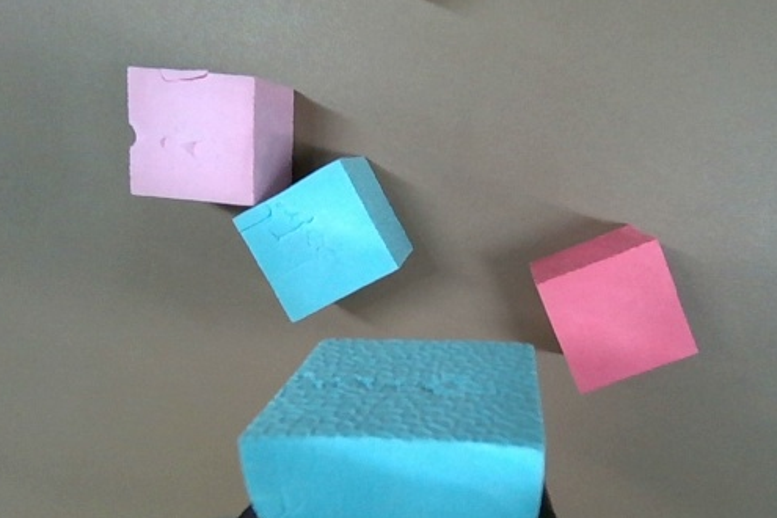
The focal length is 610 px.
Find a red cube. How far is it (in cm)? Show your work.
Pixel: (614, 310)
Endpoints: (554, 333), (674, 283)
Size in pixels = √((674 - 554)² + (333 - 283)²) = 130 px
True size ≈ 6.0 cm
Depth = focal length × true size / size in pixels = 610 × 6.0 / 130 = 28.2 cm
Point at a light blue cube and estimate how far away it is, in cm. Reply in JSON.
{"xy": [396, 479], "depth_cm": 11.5}
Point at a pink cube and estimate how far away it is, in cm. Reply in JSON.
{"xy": [203, 134], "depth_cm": 28.4}
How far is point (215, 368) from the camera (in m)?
0.374
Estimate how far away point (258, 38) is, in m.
0.331
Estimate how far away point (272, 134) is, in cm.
30.6
